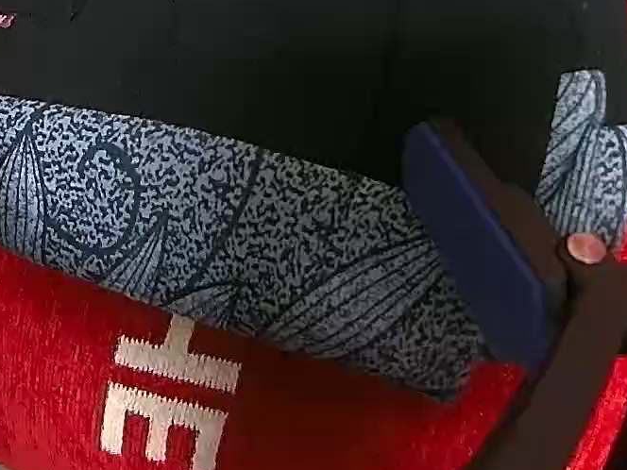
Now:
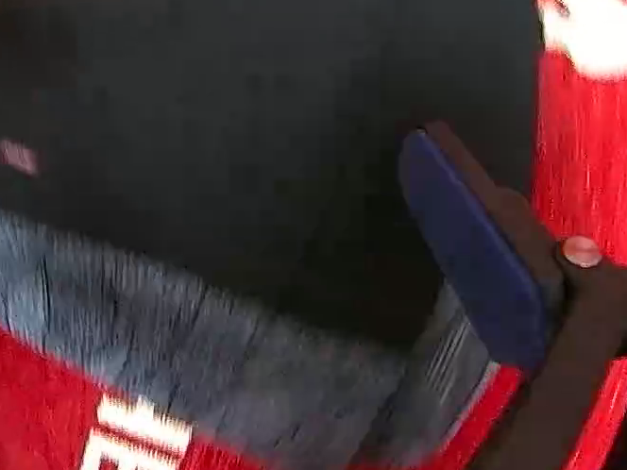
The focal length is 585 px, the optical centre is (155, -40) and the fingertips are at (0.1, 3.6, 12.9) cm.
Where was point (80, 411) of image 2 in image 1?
[93, 356]
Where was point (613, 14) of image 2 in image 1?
out of view
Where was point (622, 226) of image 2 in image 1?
out of view
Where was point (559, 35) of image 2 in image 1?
out of view
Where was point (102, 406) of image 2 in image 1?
[121, 345]
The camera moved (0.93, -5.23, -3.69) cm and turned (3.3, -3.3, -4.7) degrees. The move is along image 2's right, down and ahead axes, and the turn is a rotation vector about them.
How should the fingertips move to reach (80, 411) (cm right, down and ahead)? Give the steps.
Same point in image 1: (93, 356)
Lens distortion: too large to triangulate
Depth by eye ≈ 18.9 cm
Right of the camera ≈ -3.1 cm
Down from the camera ≈ 18.8 cm
Offset = (right, down, depth) - fingertips = (-3.1, 18.8, 18.9) - (0.1, 3.6, 12.9) = (-3.2, 15.2, 6.0) cm
Is that point where the fingertips would close? no
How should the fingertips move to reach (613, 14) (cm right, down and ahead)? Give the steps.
Same point in image 1: out of view, so can't triangulate
Depth by eye ≈ 21.0 cm
Right of the camera ≈ 21.4 cm
Down from the camera ≈ 2.5 cm
Offset = (right, down, depth) - fingertips = (21.4, 2.5, 21.0) - (0.1, 3.6, 12.9) = (21.3, -1.1, 8.1) cm
Is that point where the fingertips would close? no
